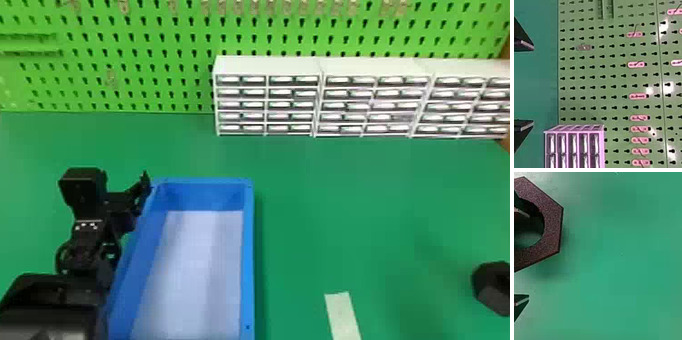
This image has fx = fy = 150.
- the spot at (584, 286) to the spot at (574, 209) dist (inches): 5.8
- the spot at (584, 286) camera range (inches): 11.3
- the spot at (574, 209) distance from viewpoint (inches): 11.1
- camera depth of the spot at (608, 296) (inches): 11.7
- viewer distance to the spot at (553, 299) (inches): 10.9
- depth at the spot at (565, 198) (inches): 10.9
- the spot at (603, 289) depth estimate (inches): 11.6
